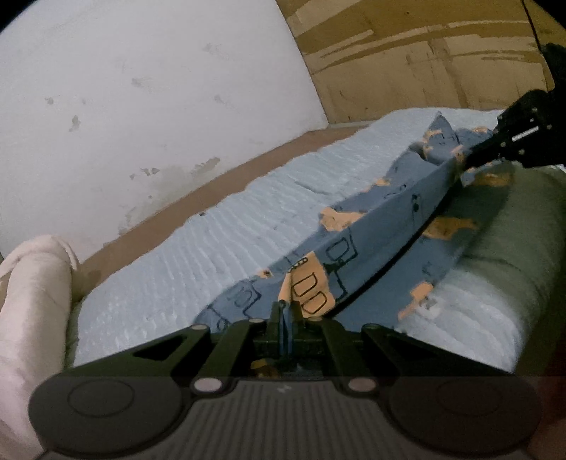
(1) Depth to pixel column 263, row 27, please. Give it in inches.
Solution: 45.5 inches.
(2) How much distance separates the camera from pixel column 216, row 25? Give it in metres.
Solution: 1.055 metres.
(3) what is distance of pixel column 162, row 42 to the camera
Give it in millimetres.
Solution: 983 millimetres.
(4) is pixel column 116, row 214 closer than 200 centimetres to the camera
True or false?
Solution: True.
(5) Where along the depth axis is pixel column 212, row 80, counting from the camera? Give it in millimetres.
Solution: 1181 millimetres.
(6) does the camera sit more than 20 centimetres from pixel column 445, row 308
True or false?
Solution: False.
